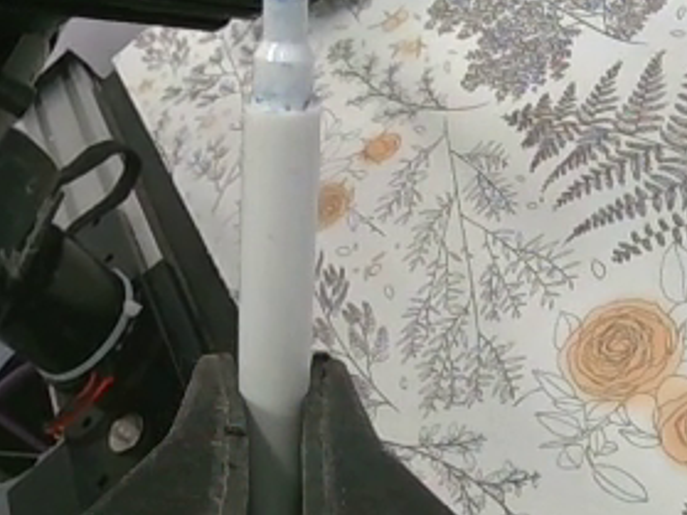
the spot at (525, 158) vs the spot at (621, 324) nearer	the spot at (621, 324)
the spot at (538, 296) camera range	36.4 cm
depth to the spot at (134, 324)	47.5 cm
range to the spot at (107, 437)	44.6 cm
